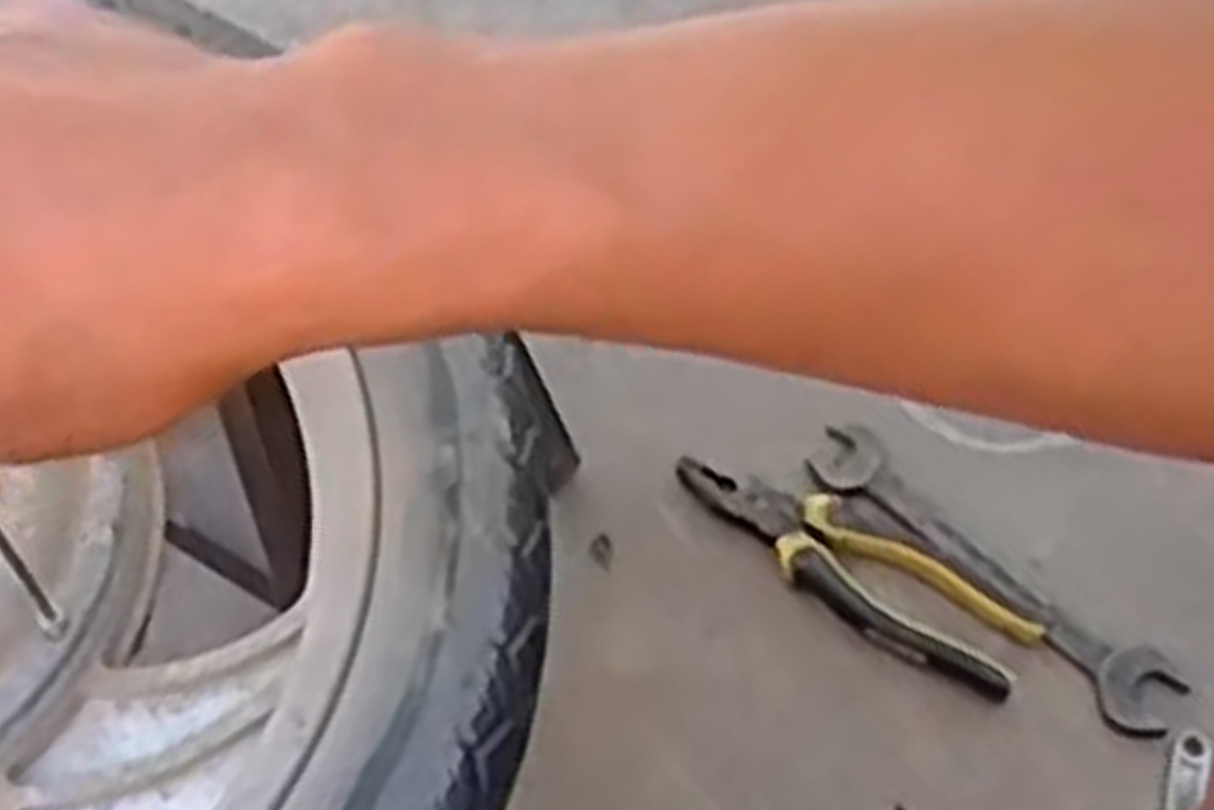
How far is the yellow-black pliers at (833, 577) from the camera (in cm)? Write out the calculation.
Opposite edges: (693, 460), (989, 701)
True span parallel to the image plane: about 19.1 cm
Span in the image = sqrt((989 - 693)^2 + (701 - 460)^2) = 382 px
Focal length: about 1660 px
Distance from the camera = focal length * true span / span in the image = 1660 * 19.1 / 382 = 83.0 cm
